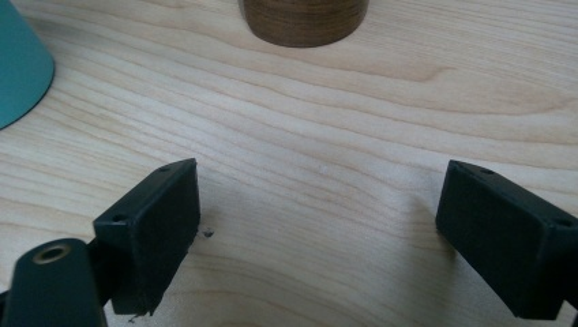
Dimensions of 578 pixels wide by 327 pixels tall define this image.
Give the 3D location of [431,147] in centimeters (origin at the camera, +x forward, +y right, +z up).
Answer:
(11.4, 5.5, 0.6)

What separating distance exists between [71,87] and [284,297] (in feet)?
0.416

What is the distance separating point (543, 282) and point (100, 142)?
14.2cm

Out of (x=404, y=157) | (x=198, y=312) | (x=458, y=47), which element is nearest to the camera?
(x=198, y=312)

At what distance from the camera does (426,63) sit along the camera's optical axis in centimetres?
13.5

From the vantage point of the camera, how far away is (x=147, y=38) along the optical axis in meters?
0.144

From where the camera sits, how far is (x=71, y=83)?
13.1 cm

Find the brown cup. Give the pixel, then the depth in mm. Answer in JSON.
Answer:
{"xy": [304, 21], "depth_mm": 127}

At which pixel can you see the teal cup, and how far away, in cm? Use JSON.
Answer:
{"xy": [19, 70], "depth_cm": 11.6}

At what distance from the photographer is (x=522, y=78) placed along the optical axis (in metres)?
0.130

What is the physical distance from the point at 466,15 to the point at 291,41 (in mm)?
93

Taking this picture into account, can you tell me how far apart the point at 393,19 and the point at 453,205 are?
0.108 meters

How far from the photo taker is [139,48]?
14.1 centimetres

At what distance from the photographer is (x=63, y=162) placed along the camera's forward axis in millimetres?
112

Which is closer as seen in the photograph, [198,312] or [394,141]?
[198,312]

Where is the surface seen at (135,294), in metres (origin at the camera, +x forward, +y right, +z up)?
(0.061, -0.032, -0.027)

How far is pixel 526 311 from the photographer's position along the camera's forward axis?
61 millimetres

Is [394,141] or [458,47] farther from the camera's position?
[458,47]

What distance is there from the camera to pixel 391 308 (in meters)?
0.088
